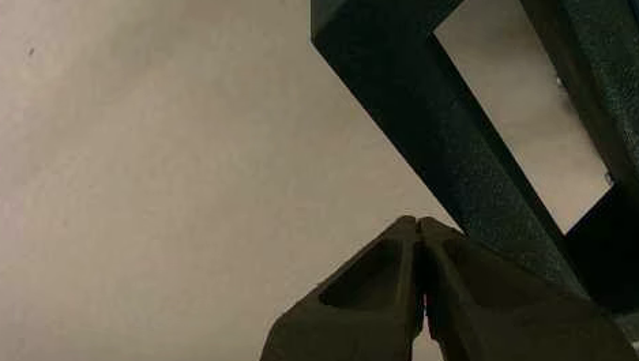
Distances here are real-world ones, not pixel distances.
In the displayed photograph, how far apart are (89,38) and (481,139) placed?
0.136 meters

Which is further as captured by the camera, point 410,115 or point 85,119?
point 85,119

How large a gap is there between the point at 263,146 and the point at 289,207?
1.22 inches

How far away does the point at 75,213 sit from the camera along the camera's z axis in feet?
0.769

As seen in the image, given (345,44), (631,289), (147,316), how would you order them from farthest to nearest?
(147,316)
(631,289)
(345,44)

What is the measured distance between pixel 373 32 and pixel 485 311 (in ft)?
0.151

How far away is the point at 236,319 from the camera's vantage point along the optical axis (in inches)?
10.96

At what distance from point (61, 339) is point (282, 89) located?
167 mm

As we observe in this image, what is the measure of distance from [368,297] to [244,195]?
140mm

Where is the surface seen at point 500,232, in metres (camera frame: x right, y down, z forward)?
(0.038, 0.011, 0.120)

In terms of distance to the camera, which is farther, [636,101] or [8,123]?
[8,123]

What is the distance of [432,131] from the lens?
0.103 meters

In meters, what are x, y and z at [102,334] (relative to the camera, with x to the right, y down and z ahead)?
(-0.096, 0.069, 0.283)

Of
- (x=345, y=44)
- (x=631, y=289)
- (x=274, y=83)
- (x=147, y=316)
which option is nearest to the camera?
(x=345, y=44)

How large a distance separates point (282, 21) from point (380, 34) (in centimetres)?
9.9

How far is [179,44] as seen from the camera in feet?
0.619

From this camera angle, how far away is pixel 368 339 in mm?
81

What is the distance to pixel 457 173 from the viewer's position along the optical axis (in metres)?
0.109

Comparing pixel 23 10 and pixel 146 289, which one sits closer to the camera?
pixel 23 10

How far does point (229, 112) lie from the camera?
20.6 cm

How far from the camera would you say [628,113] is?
10.1 centimetres

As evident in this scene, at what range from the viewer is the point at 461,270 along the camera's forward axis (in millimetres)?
104

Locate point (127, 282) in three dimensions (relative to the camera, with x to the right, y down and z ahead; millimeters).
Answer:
(-79, 42, 260)
